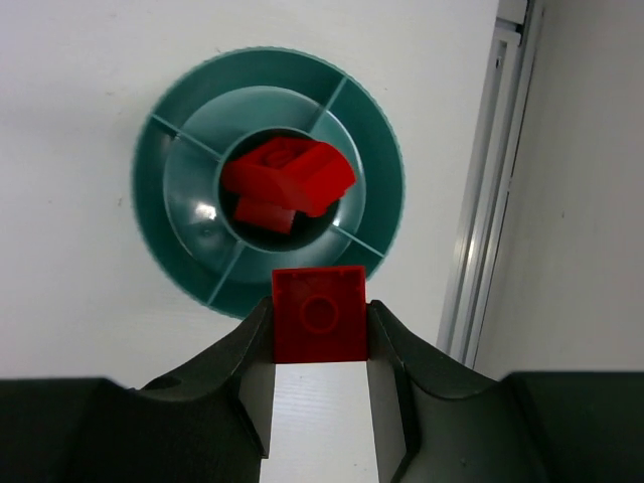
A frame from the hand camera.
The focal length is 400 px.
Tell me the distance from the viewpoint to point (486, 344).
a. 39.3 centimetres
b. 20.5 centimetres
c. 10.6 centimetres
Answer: a.
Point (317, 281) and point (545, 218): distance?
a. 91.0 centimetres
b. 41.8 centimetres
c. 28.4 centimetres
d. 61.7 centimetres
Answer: c.
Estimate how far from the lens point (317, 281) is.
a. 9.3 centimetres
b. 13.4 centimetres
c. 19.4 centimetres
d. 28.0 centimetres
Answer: b.
